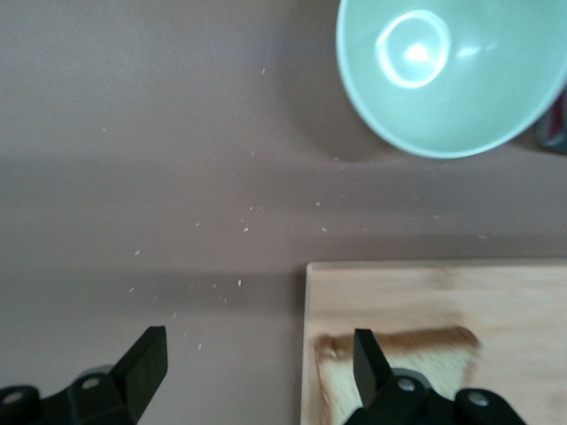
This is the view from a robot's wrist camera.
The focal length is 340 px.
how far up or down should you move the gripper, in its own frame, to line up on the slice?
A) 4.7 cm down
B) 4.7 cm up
A
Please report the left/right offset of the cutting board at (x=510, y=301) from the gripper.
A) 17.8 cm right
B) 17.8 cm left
A
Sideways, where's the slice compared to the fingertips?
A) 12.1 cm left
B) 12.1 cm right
B
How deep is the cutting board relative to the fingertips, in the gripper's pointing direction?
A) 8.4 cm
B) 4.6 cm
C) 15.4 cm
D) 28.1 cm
A
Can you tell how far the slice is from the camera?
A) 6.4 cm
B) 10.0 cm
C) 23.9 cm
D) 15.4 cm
C
